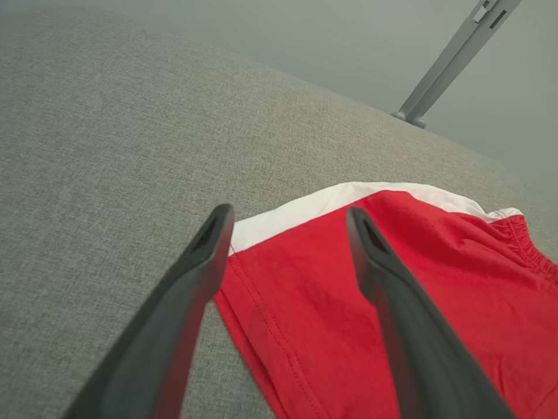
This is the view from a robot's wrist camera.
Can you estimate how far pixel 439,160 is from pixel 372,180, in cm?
12.6 cm.
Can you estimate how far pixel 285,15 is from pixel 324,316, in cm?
52.1 cm.
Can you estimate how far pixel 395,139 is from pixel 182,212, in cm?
25.4 cm.
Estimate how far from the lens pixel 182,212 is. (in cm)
17.7 cm.
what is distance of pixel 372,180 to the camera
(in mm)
255 mm.
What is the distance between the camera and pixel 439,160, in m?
0.324 m.
